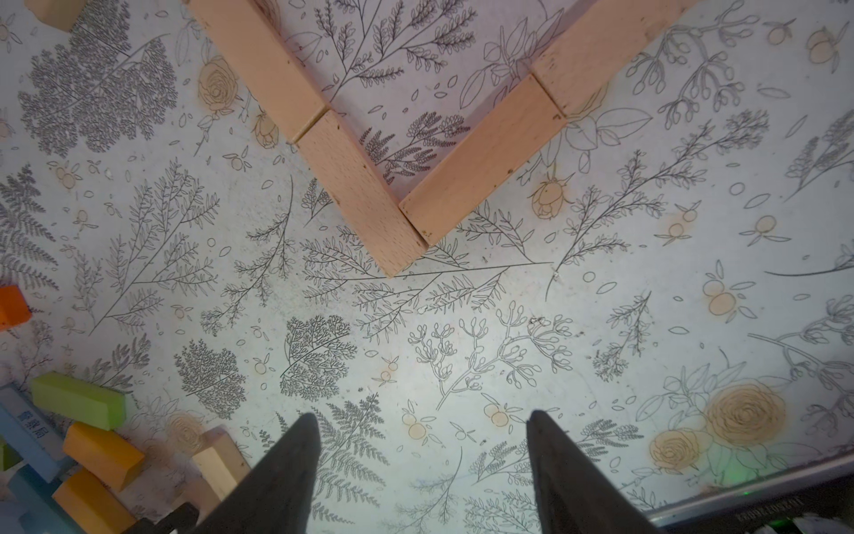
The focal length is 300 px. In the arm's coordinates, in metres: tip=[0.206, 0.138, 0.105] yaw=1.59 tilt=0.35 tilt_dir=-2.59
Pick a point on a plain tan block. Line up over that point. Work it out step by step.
Plain tan block: pixel (526, 119)
Where the gripper would land: (451, 319)
Offset right in the picture: about 0.037 m
Offset up in the picture: about 0.107 m
Picture right, in the arm's axes = (cos(yaw), sin(yaw)) = (cos(1.59), sin(1.59)) = (-0.019, 1.000)
Picture up, in the arm's axes = (-sin(yaw), cos(yaw)) = (-1.000, -0.019)
Move = offset right * picture right + offset up * picture up = 0.037 * (-0.019, 1.000) + 0.107 * (-1.000, -0.019) = (-0.108, 0.035) m
Goal = tip + move = (0.206, 0.138) + (-0.108, 0.035) = (0.098, 0.173) m
Distance to move = sqrt((-0.108)^2 + 0.035^2) = 0.114 m
Already lined up (within 0.02 m)? 0.114 >= 0.02, so no
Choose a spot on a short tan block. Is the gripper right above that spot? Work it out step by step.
Short tan block: pixel (250, 45)
Where the gripper would land: (451, 319)
Offset right in the picture: about -0.111 m
Offset up in the picture: about 0.147 m
Picture right, in the arm's axes = (cos(yaw), sin(yaw)) = (cos(1.59), sin(1.59)) = (-0.019, 1.000)
Picture up, in the arm's axes = (-sin(yaw), cos(yaw)) = (-1.000, -0.019)
Move = offset right * picture right + offset up * picture up = -0.111 * (-0.019, 1.000) + 0.147 * (-1.000, -0.019) = (-0.145, -0.114) m
Goal = tip + move = (0.206, 0.138) + (-0.145, -0.114) = (0.061, 0.024) m
Distance to move = sqrt((-0.145)^2 + (-0.114)^2) = 0.184 m
Lined up (within 0.02 m)? 0.184 >= 0.02, so no
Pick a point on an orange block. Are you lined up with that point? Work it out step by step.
Orange block: pixel (99, 449)
Where the gripper would land: (451, 319)
Offset right in the picture: about -0.285 m
Offset up in the picture: about -0.121 m
Picture right, in the arm's axes = (cos(yaw), sin(yaw)) = (cos(1.59), sin(1.59)) = (-0.019, 1.000)
Picture up, in the arm's axes = (-sin(yaw), cos(yaw)) = (-1.000, -0.019)
Move = offset right * picture right + offset up * picture up = -0.285 * (-0.019, 1.000) + (-0.121) * (-1.000, -0.019) = (0.126, -0.283) m
Goal = tip + move = (0.206, 0.138) + (0.126, -0.283) = (0.332, -0.145) m
Distance to move = sqrt(0.126^2 + (-0.283)^2) = 0.310 m
Lined up (within 0.02 m)? 0.310 >= 0.02, so no
